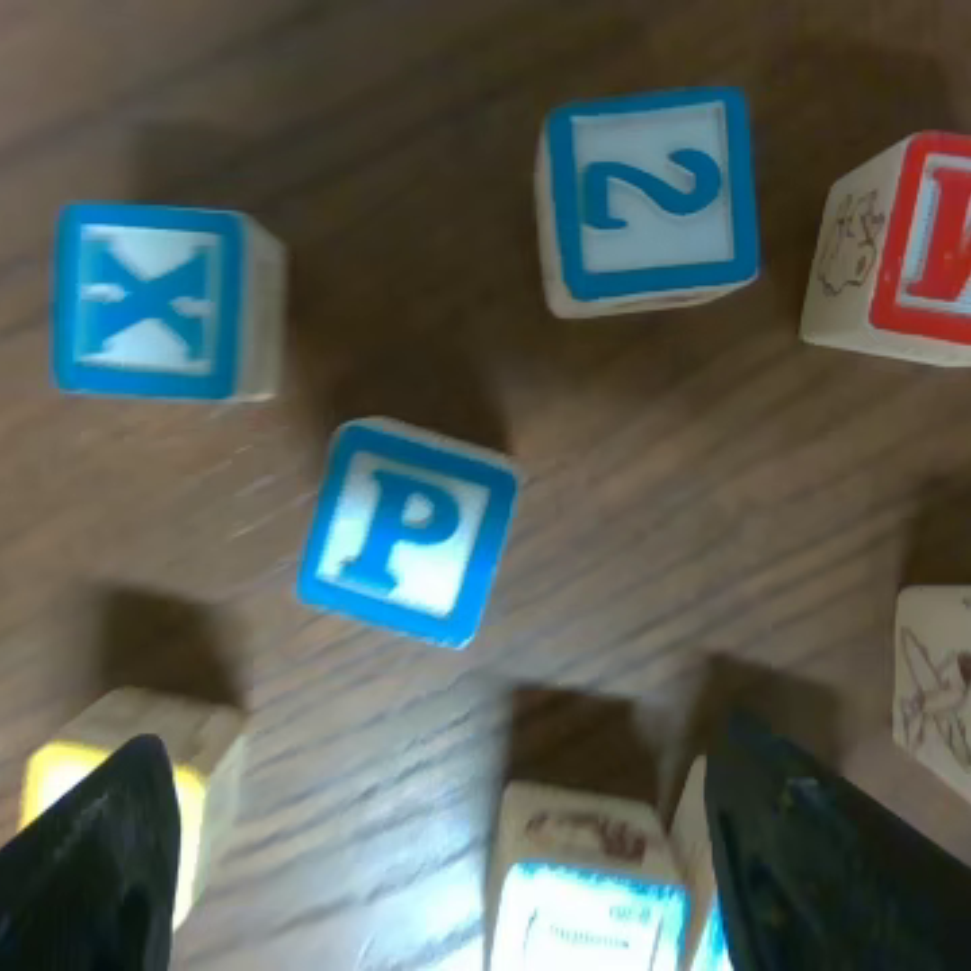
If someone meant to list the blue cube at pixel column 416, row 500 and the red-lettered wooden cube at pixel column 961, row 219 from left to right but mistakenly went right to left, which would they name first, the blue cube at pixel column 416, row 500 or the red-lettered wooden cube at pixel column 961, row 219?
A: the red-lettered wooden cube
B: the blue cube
A
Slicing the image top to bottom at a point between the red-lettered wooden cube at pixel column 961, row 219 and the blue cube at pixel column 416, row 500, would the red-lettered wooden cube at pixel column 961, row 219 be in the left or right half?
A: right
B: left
A
